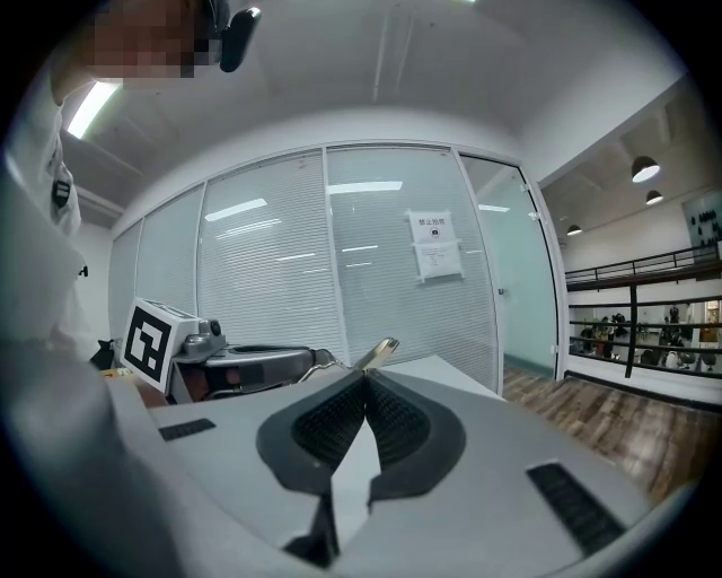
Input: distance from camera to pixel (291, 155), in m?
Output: 1.120 meters
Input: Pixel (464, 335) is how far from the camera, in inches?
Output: 42.1 inches
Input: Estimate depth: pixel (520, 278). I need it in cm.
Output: 120.9 centimeters
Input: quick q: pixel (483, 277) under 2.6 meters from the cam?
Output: yep
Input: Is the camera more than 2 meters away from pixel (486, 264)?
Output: nope
